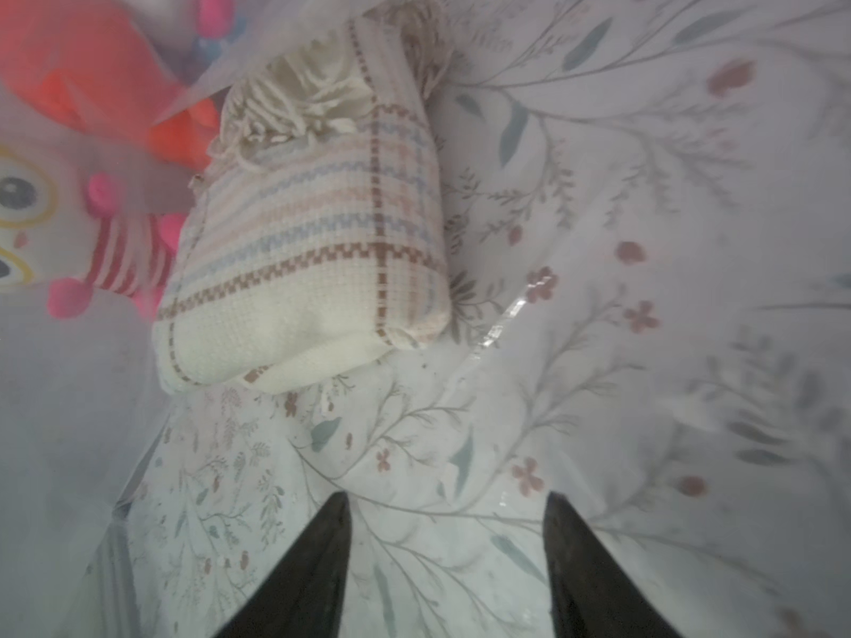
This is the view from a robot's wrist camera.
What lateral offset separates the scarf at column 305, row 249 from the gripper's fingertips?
Left 0.065 m
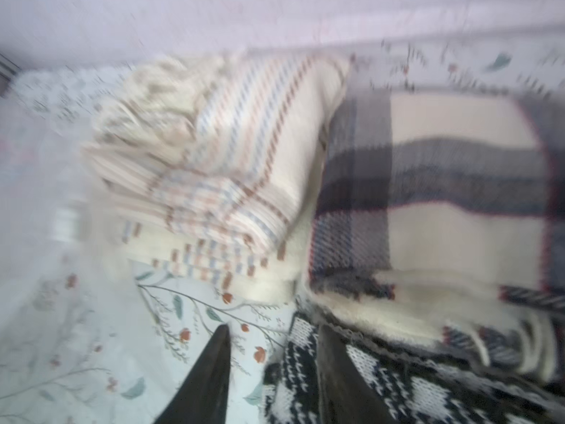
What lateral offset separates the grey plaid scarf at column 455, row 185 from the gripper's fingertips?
Right 0.115 m
